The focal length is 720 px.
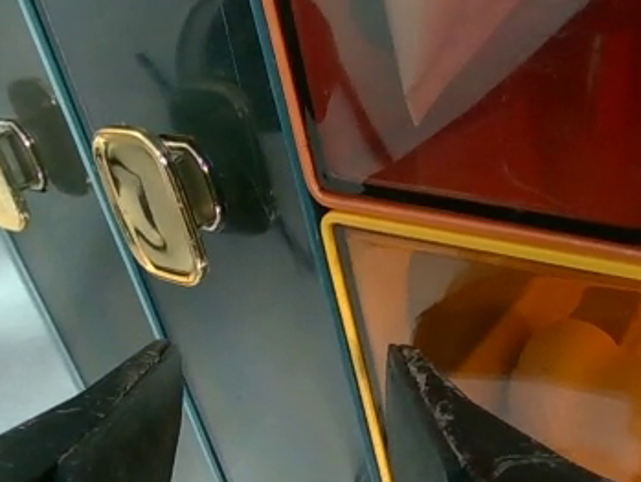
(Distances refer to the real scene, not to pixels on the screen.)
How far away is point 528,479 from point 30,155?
17.6cm

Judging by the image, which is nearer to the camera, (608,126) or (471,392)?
(608,126)

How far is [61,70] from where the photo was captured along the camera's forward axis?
0.18 metres

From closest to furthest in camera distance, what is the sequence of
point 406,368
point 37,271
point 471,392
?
point 406,368 < point 471,392 < point 37,271

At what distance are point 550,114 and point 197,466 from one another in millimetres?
197

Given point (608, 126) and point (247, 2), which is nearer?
point (608, 126)

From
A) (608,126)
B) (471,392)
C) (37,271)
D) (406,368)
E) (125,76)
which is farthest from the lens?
(37,271)

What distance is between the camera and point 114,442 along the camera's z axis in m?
0.10

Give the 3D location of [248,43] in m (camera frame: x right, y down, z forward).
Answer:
(-0.013, -0.036, 0.133)

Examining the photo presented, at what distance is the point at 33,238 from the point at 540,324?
0.604 feet

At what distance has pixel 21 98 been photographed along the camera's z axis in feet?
0.65

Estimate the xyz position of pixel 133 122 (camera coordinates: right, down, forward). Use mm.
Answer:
(-44, -28, 170)

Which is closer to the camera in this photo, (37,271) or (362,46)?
(362,46)

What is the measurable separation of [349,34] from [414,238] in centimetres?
3.7

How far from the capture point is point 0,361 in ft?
0.88

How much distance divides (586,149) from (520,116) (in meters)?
0.01

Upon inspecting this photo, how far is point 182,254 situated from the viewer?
160 millimetres

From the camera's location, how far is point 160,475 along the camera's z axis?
0.408ft

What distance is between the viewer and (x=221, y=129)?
150mm

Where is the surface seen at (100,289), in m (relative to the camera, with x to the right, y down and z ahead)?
(-0.071, 0.016, 0.231)

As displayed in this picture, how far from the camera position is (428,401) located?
0.10 metres

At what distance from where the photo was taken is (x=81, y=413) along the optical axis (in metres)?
0.10

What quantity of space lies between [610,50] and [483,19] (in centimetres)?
1.8
